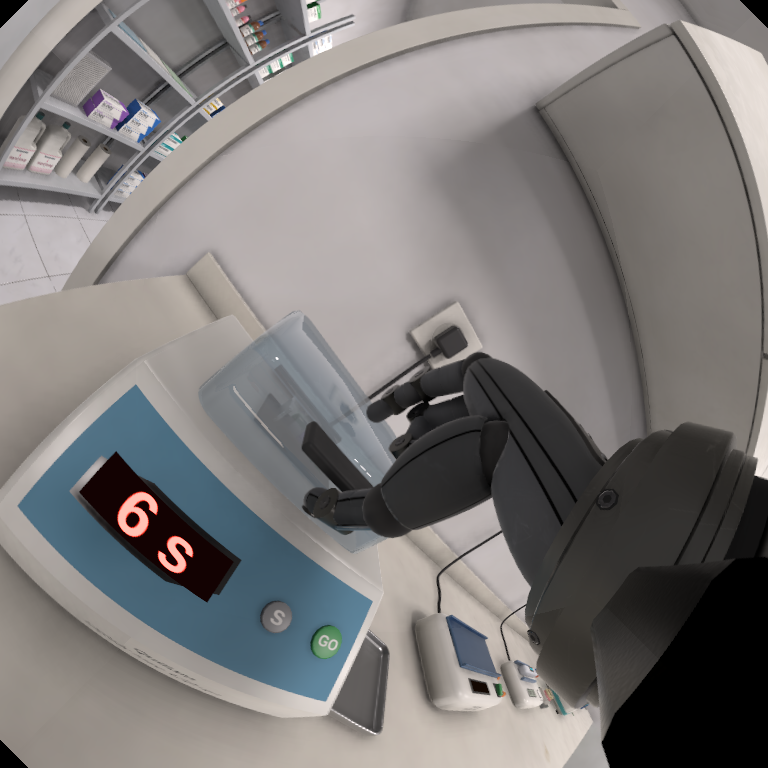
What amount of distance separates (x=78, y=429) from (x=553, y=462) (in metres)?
0.16

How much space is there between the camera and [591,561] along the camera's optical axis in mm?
36

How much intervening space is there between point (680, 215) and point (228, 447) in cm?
54.6

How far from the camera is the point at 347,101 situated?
32.4 cm

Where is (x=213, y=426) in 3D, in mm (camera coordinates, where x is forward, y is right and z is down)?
(136, -82, 20)

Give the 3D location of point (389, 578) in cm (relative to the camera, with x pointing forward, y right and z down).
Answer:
(40.8, 0.8, 28.9)

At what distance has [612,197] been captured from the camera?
1.133 feet

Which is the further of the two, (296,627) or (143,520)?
(296,627)

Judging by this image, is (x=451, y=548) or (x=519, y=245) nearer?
(x=519, y=245)

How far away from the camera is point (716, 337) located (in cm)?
28.1

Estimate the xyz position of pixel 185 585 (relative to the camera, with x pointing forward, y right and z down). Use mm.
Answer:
(94, -82, 84)

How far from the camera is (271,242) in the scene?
0.39 meters

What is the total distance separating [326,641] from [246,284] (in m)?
0.43

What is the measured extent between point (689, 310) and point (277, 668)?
0.63 meters

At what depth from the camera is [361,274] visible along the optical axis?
0.42 metres

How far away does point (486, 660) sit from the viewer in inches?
13.54

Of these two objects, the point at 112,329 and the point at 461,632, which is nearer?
the point at 112,329

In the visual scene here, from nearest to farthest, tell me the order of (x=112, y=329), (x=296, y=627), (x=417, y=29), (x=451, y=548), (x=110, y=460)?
(x=110, y=460) → (x=296, y=627) → (x=112, y=329) → (x=417, y=29) → (x=451, y=548)

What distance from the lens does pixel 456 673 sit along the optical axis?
0.26 metres

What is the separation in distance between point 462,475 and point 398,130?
0.47m

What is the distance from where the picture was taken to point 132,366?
10.6cm

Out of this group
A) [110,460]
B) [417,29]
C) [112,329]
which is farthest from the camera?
[417,29]

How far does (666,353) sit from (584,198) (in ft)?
1.05
